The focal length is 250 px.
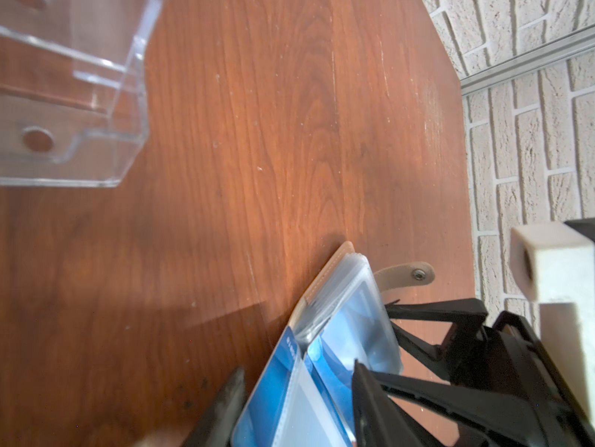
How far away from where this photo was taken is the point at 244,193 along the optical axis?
5.06 inches

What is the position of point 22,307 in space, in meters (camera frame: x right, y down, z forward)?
(-0.078, 0.022, 0.071)

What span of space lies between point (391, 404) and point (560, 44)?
32.22 inches

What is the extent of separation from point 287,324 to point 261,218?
5.9 centimetres

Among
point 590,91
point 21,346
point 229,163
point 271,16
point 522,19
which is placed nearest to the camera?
point 21,346

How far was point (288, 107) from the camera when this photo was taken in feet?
0.516

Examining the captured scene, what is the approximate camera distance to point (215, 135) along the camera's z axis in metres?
0.119

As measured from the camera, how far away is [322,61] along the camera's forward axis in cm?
18.8

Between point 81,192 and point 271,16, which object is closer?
point 81,192

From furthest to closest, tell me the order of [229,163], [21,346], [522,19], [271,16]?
[522,19], [271,16], [229,163], [21,346]

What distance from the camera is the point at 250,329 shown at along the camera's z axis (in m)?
0.125

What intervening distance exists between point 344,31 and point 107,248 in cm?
23.0

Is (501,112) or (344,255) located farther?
(501,112)

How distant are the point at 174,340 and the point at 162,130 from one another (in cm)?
7.9

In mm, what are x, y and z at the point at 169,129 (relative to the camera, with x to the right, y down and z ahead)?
(-52, -35, 104)

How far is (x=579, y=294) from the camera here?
11.5cm

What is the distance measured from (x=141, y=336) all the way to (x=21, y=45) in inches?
3.58

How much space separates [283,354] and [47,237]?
9.2cm

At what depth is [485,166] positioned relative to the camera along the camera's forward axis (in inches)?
25.38

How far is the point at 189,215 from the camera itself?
0.108 meters

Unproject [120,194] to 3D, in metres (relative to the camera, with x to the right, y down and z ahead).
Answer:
(-0.063, -0.010, 0.090)

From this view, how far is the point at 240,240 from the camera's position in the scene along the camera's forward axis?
0.124 metres

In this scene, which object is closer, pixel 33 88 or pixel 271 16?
pixel 33 88
